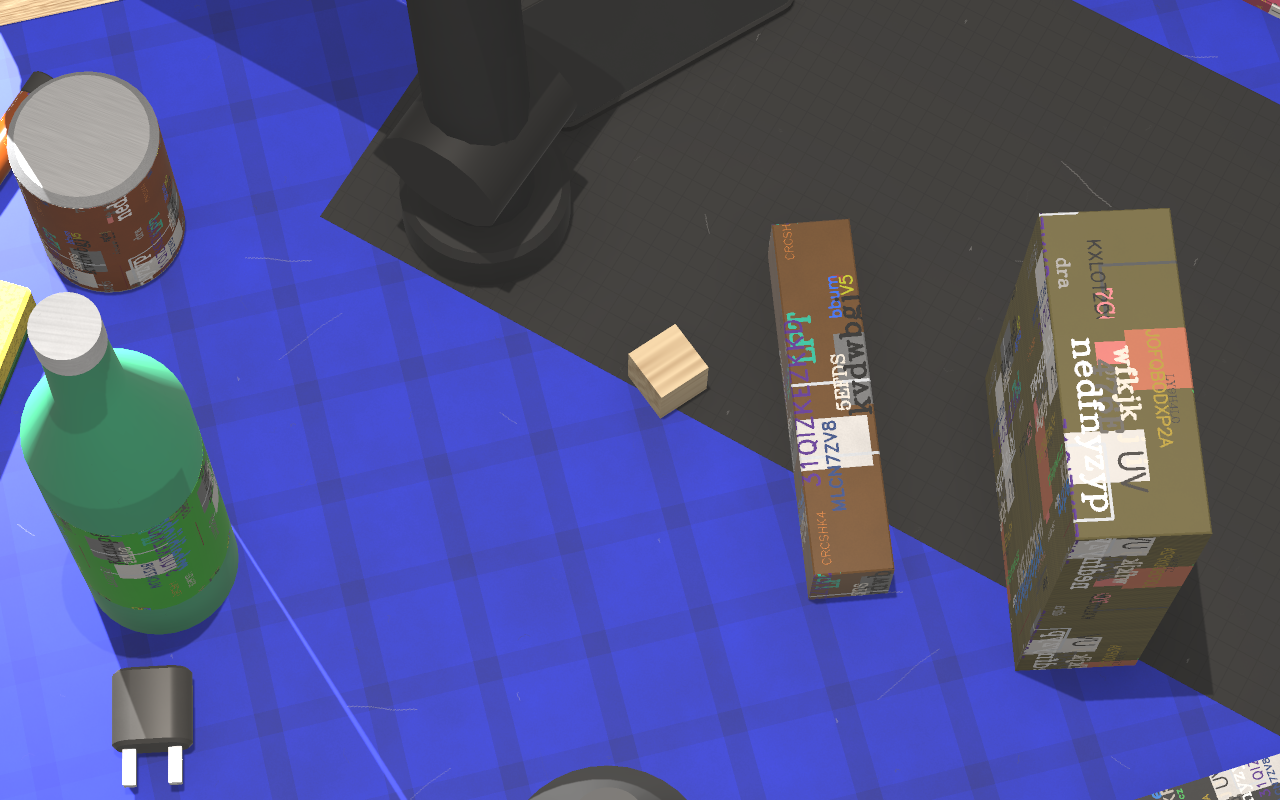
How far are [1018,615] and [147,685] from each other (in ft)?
1.39

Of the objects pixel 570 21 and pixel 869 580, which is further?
pixel 570 21

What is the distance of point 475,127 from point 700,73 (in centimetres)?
21.2

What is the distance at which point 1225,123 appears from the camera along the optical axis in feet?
5.26

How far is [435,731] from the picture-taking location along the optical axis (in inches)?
58.07

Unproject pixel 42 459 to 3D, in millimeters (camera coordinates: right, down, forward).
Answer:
(-259, 26, 1311)

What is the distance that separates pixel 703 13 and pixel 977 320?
223mm

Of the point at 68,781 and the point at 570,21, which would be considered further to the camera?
the point at 570,21

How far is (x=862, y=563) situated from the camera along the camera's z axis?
1469mm

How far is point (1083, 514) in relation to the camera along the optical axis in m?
1.31

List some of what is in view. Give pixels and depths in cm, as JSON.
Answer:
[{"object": "plug", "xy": [152, 716], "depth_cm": 145.4}, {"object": "block", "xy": [667, 371], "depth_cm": 151.5}]

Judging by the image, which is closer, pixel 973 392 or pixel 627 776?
pixel 627 776

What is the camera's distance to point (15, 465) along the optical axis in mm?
1522

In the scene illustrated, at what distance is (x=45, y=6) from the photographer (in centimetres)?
263.7

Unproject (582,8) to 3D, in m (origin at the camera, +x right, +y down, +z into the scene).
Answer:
(-0.031, -0.209, 1.613)

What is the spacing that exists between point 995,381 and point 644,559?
19.7cm

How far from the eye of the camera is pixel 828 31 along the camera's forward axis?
1.62 meters

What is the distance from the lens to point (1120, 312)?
1343 millimetres
